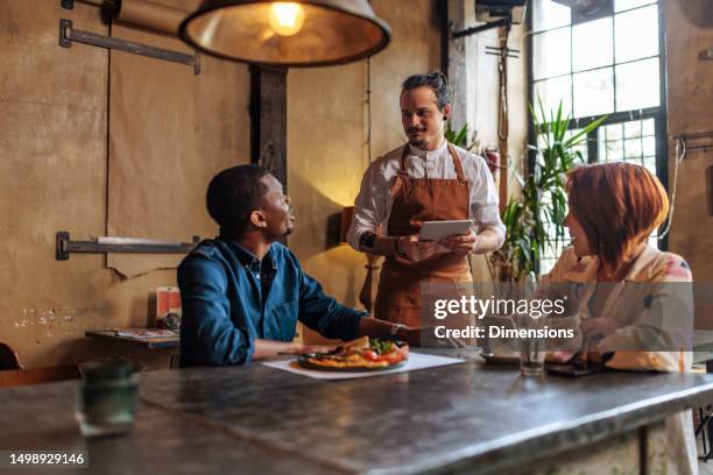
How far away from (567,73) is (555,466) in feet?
17.9

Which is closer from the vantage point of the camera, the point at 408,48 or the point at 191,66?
the point at 191,66

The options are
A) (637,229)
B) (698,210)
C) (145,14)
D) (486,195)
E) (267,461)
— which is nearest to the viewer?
(267,461)

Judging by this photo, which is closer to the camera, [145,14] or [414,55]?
[145,14]

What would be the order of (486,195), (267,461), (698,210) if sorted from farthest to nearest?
(698,210) → (486,195) → (267,461)

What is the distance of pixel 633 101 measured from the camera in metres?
5.61

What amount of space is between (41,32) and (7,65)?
28 cm

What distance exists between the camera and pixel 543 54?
251 inches

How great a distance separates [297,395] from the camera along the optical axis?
1439 millimetres

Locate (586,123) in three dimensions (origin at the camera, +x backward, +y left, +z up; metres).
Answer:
(-5.89, -2.00, 0.99)

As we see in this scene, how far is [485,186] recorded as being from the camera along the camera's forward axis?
3.32 meters

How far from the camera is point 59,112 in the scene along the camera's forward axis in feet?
12.5

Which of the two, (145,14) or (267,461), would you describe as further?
(145,14)

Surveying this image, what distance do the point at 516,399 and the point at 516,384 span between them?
0.18 meters

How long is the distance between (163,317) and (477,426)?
326 centimetres

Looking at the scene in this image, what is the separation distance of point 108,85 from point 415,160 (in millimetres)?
1951

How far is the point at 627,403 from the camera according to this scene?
1.34 m

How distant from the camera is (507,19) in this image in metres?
5.56

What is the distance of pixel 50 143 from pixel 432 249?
7.35 ft

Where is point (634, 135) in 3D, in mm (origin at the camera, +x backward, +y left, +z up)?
(-5582, -2288, 840)

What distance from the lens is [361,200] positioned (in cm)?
333

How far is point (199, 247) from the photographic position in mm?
2178

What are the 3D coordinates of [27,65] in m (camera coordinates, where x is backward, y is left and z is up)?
(-3.69, 1.79, 0.94)
